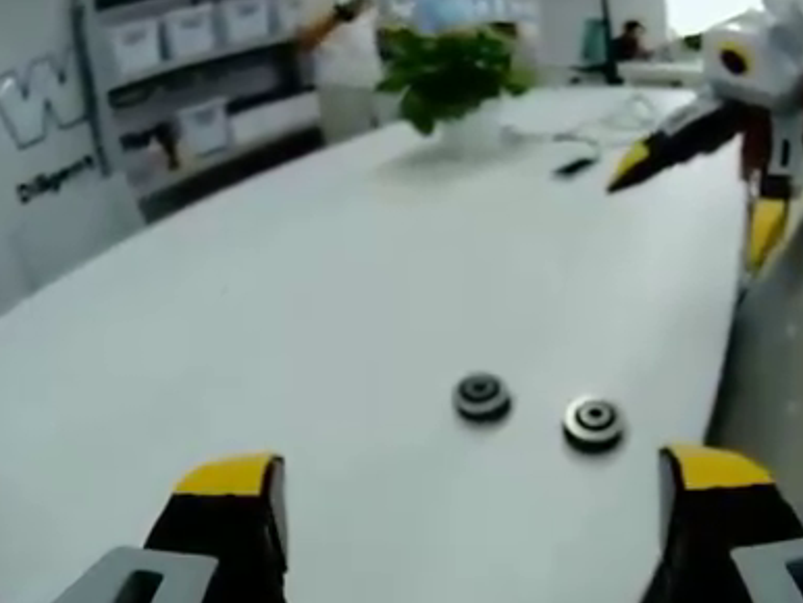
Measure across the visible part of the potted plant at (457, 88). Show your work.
Physical span ≈ 32.4 cm
Edges: (379, 87), (527, 90)
Span in the image = √((527 − 379)² + (90 − 87)²) = 148 px
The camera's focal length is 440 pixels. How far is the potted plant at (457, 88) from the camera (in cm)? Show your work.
Distance from the camera = focal length × physical span ÷ span in the image = 440 × 32.4 ÷ 148 = 96.3 cm
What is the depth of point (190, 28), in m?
1.710
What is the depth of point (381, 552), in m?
0.224
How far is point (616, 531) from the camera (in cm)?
21.7
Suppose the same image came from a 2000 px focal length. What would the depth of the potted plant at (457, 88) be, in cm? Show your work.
Distance from the camera = focal length × physical span ÷ span in the image = 2000 × 32.4 ÷ 148 = 437.8 cm
